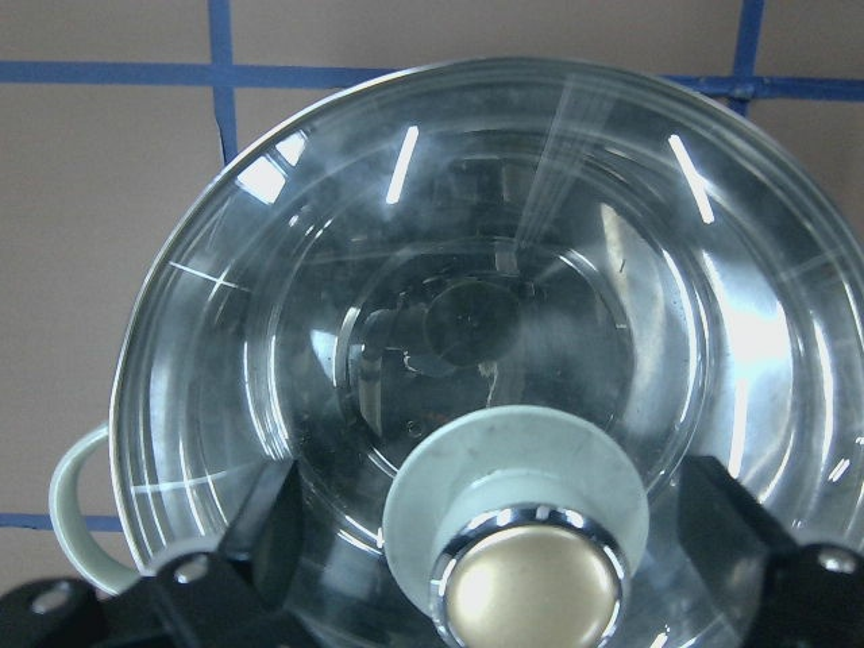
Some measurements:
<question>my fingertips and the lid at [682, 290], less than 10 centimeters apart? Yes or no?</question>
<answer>no</answer>
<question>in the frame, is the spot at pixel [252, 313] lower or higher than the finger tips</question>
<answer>higher</answer>
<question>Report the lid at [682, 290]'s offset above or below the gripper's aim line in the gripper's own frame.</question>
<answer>3.1 centimeters up</answer>
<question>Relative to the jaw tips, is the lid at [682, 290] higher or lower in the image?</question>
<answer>higher</answer>
